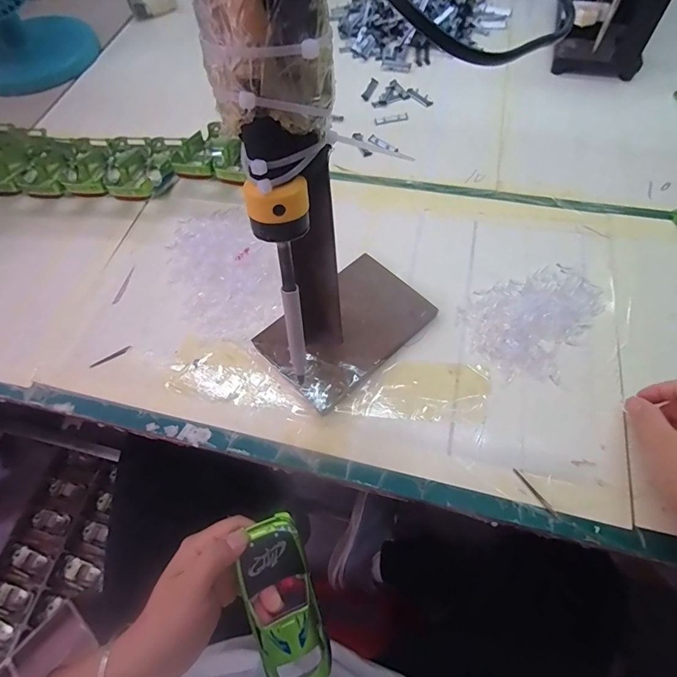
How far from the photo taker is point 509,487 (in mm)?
309

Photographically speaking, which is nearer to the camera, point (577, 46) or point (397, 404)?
point (397, 404)

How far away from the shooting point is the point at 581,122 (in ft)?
1.674

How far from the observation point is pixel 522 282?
0.395 m

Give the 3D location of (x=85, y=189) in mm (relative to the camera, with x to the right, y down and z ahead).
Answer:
(-281, -166, 441)

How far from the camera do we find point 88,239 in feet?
1.507

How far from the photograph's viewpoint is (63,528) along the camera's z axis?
1.000 m

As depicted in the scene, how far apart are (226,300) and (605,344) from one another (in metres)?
0.361

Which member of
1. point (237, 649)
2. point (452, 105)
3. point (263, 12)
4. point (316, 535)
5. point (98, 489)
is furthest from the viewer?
point (98, 489)

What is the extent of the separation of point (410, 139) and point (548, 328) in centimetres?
29.9

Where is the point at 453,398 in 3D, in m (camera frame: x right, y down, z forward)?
(0.100, 0.052, 0.345)

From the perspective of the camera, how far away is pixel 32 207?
1.588 ft

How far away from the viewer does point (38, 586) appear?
95.5 cm

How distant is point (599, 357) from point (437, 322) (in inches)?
5.67

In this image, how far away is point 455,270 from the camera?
410mm

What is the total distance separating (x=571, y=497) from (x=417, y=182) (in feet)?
1.184

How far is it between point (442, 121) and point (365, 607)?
77.5cm

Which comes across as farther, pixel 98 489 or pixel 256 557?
pixel 98 489

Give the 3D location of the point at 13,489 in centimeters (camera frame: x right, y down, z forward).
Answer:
(-86.6, 40.3, 105.5)

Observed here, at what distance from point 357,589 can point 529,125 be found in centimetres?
77.9

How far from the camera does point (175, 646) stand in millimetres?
258

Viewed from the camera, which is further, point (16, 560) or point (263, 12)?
point (16, 560)

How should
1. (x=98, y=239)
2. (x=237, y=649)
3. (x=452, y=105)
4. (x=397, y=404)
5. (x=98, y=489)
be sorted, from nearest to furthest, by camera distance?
(x=397, y=404)
(x=237, y=649)
(x=98, y=239)
(x=452, y=105)
(x=98, y=489)
